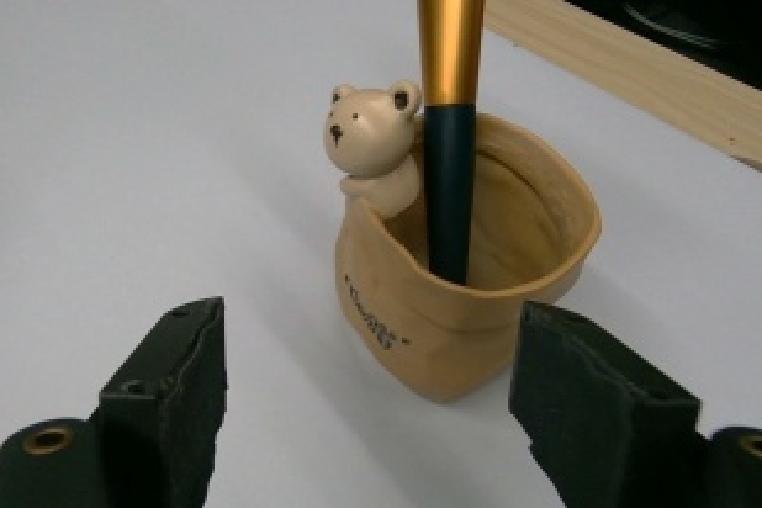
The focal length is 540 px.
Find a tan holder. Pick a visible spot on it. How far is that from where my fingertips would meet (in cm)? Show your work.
Where the fingertips would meet: at (359, 326), depth ~ 11.2 cm
Tan holder: at (435, 326), depth ~ 16.6 cm
Forward = object depth - fingertip depth = 16.6 - 11.2 = 5.4 cm
Right of the fingertips ~ 2.8 cm
Down from the fingertips ~ 0.3 cm
Distance = sqrt(forward**2 + right**2 + down**2) = sqrt(5.4**2 + 2.8**2 + 0.3**2) = 6.1 cm
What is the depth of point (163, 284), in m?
0.247
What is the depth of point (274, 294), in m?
0.240
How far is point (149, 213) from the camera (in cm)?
27.2
